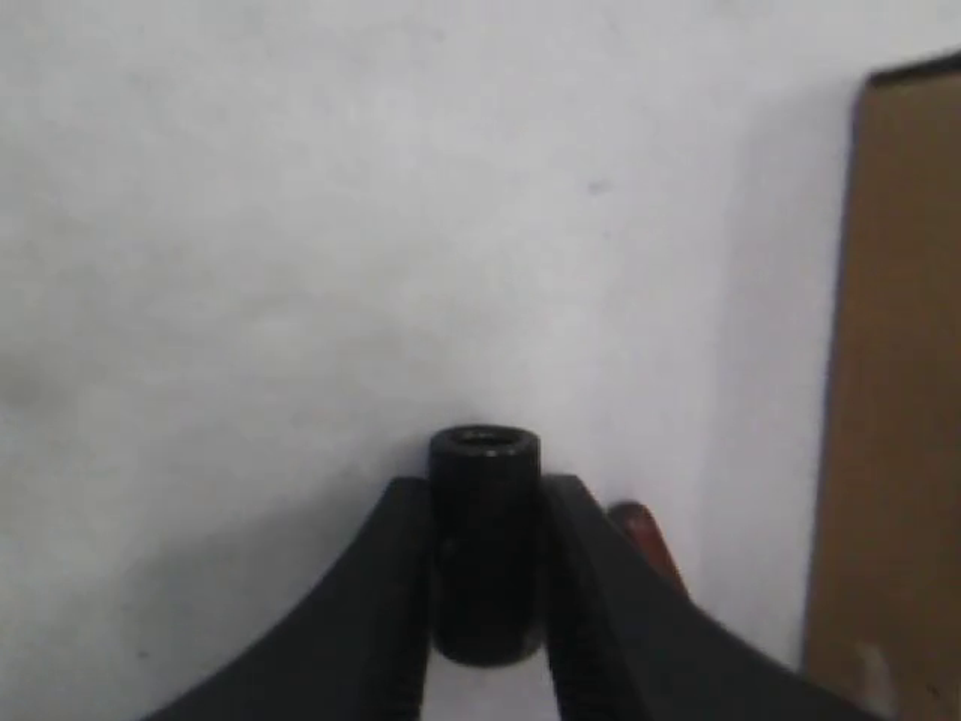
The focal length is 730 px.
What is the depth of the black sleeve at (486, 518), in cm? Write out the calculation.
Physical size ≈ 3.6 cm
Edge pixels: (483, 425), (491, 666)
Size in pixels = sqrt((491 - 483)^2 + (666 - 425)^2) = 241 px
Depth = focal length * physical size / size in pixels = 730 * 3.6 / 241 = 10.9 cm
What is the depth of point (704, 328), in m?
0.141
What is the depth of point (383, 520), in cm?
10.0
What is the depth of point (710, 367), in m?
0.143
